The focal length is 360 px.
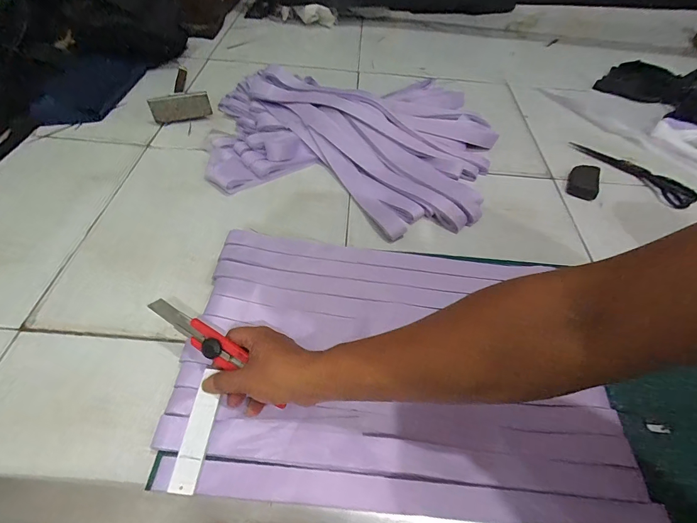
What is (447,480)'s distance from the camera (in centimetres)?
36.2

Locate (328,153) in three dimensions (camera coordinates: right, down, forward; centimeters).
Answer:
(-3.7, -20.1, 66.5)

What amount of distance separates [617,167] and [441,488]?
2.356 feet

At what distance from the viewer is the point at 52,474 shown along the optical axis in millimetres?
352

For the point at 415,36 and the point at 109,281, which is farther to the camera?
the point at 415,36

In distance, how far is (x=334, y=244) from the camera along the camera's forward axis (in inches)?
21.74

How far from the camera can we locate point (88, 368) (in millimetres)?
421

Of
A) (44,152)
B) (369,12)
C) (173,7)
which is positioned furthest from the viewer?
(369,12)

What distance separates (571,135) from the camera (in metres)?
0.79

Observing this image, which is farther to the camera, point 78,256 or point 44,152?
point 44,152

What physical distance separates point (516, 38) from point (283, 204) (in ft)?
3.53

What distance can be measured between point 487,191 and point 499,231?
0.09m

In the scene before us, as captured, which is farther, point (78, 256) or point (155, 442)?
point (78, 256)

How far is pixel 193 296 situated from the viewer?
486 millimetres

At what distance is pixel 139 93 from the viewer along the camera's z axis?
0.78 metres

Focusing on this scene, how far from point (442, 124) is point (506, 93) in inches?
14.89

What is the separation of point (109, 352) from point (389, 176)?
1.627 feet

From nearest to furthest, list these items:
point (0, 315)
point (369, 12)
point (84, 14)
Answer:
point (0, 315) → point (84, 14) → point (369, 12)

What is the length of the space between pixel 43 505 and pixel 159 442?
0.11 meters

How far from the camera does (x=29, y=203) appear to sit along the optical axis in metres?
0.56

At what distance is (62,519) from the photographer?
0.33 metres

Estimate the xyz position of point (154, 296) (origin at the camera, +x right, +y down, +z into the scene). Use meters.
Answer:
(-0.258, 0.046, 0.477)

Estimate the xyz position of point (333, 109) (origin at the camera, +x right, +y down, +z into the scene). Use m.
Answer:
(-0.028, -0.282, 0.665)
